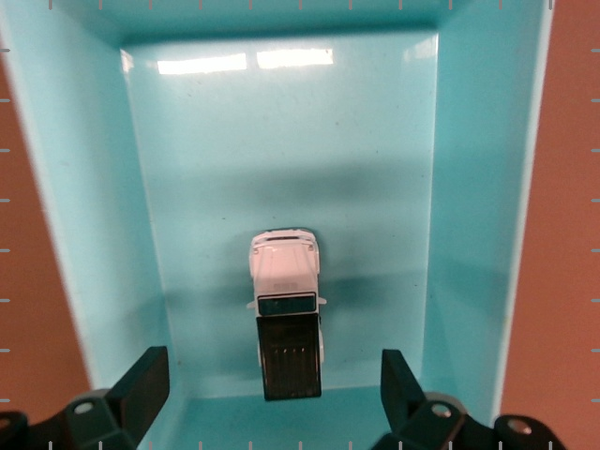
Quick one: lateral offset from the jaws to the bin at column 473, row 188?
0.118 m to the right

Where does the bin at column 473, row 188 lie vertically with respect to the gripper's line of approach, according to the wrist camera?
0.076 m up

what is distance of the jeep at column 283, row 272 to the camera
approx. 0.256 m

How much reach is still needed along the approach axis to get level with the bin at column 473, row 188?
approx. 0.069 m

